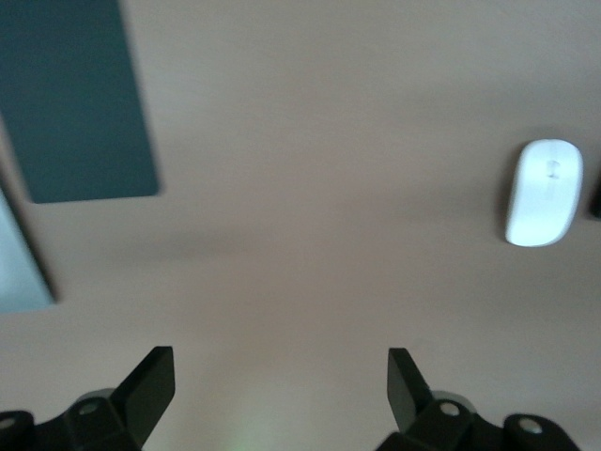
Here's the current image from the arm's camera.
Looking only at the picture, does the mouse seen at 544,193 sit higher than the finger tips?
Yes.

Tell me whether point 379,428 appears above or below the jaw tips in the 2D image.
In the 2D image, point 379,428 is below the jaw tips.

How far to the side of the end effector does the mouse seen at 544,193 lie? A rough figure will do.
From here, 24cm to the right.

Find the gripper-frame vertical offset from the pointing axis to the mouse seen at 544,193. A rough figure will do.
Just 8cm up.

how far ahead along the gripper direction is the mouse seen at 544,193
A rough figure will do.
Around 19cm forward.

